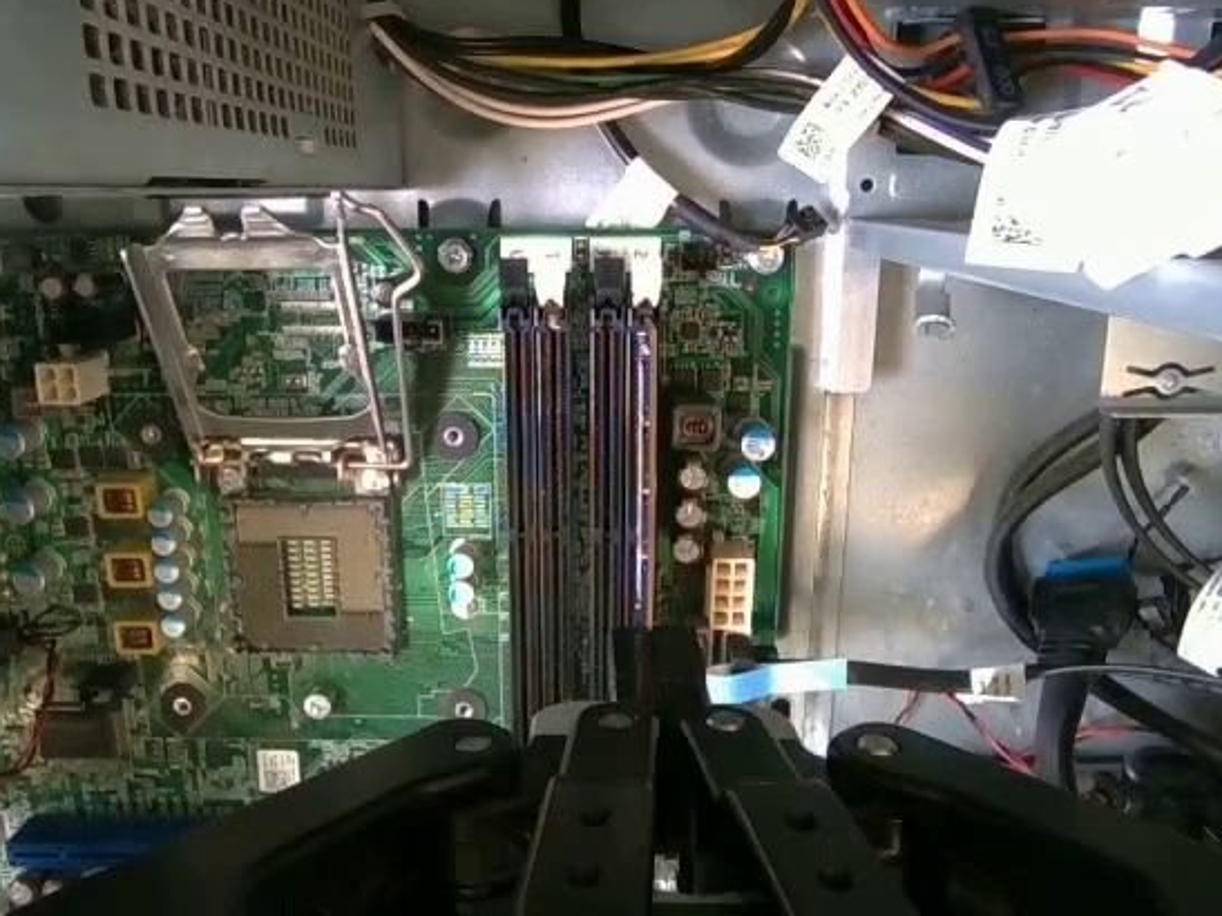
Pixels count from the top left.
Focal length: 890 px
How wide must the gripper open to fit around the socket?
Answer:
39 mm.
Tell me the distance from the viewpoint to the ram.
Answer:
205 mm.
